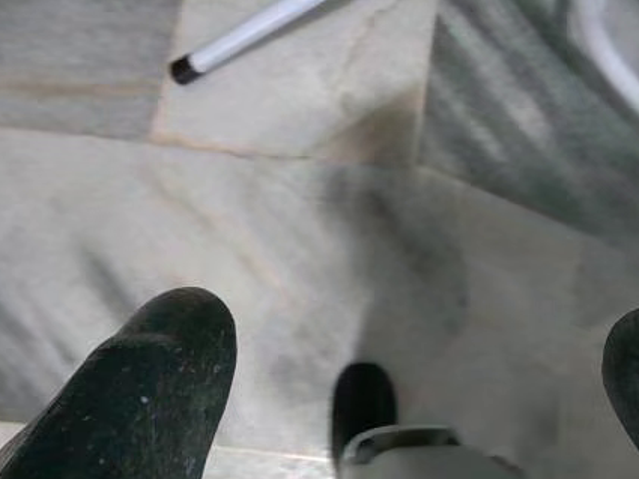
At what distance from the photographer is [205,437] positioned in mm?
90

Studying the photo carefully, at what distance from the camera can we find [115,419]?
6.5 centimetres

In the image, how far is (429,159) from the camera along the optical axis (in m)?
0.678

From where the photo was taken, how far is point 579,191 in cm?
66.2

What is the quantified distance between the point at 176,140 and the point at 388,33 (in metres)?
0.265

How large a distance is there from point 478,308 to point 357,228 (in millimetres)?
155

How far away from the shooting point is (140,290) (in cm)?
67.1

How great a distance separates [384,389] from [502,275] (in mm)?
176

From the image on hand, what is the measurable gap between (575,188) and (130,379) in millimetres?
670

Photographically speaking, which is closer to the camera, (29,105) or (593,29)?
(593,29)

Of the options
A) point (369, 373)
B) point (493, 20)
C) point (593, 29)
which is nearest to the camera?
point (593, 29)

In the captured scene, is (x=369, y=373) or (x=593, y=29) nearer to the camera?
(x=593, y=29)

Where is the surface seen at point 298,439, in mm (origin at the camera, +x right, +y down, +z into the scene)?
(-20, 204, 624)

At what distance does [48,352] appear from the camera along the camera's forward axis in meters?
0.668

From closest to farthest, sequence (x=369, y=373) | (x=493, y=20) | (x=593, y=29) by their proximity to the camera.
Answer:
(x=593, y=29)
(x=369, y=373)
(x=493, y=20)

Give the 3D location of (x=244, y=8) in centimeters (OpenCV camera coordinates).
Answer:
(-8.3, -26.2, 72.8)

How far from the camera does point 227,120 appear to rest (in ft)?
2.298

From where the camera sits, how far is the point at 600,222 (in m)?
0.654

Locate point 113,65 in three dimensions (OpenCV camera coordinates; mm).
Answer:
(-227, -194, 727)

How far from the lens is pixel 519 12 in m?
0.708

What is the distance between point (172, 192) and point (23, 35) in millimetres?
256

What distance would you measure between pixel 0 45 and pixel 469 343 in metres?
0.618

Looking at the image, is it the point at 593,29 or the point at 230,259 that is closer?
the point at 593,29
